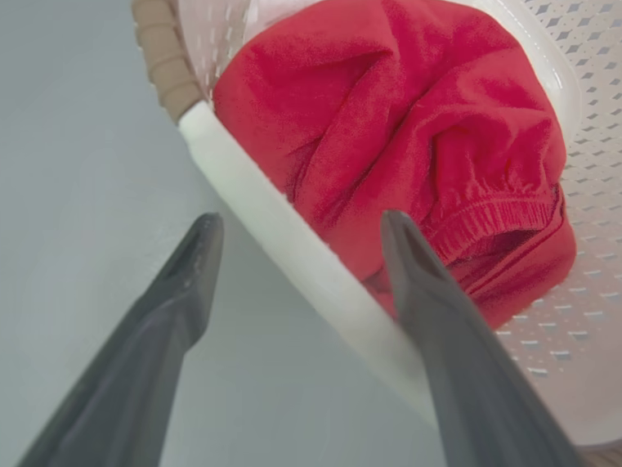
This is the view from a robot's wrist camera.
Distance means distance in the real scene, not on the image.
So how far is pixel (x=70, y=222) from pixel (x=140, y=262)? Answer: Approximately 5.0 cm
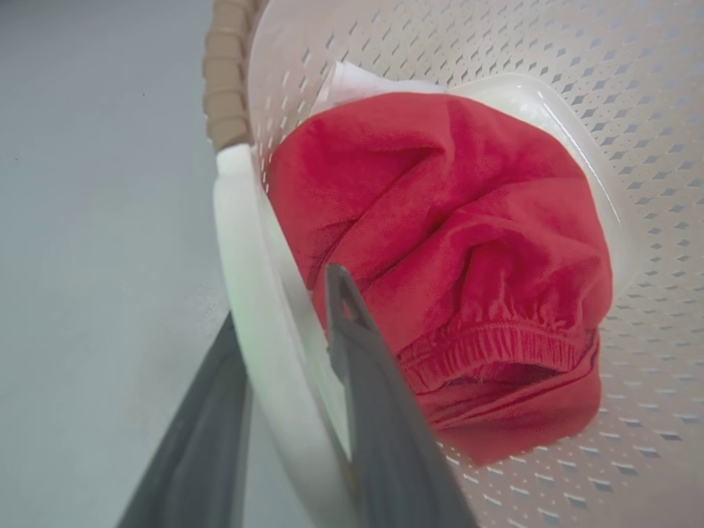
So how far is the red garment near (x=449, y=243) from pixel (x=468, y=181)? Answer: Approximately 4.6 cm
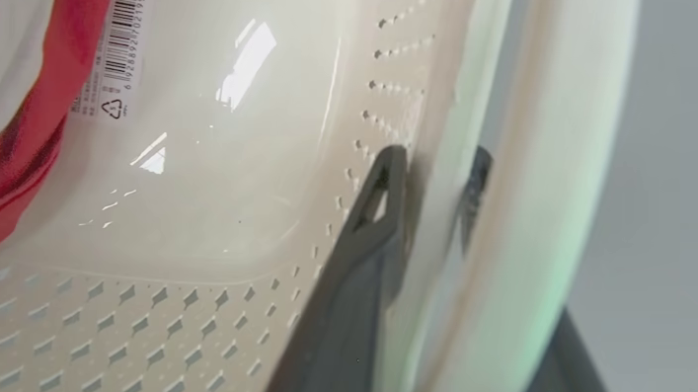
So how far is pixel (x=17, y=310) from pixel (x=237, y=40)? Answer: Approximately 14.9 cm
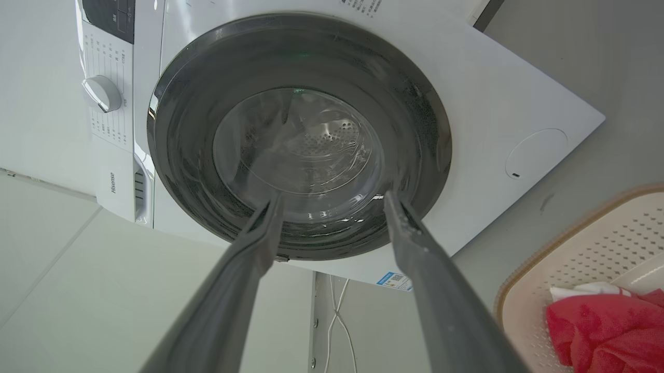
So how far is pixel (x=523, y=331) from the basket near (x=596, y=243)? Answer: Approximately 17.9 cm
